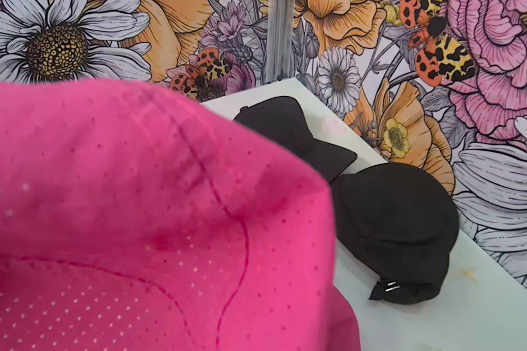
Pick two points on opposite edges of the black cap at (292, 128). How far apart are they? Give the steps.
Actual span ~ 17.1 cm
Edge pixels: (256, 104), (349, 165)
Span in pixels = sqrt((349 - 256)**2 + (165 - 104)**2) = 111 px
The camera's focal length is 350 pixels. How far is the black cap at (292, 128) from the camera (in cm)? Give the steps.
Depth = focal length * actual span / span in pixels = 350 * 17.1 / 111 = 53.9 cm
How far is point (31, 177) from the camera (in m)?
0.073
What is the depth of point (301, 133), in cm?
55.2
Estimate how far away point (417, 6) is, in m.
0.461
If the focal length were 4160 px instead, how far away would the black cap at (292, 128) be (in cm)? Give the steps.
Depth = focal length * actual span / span in pixels = 4160 * 17.1 / 111 = 640.9 cm
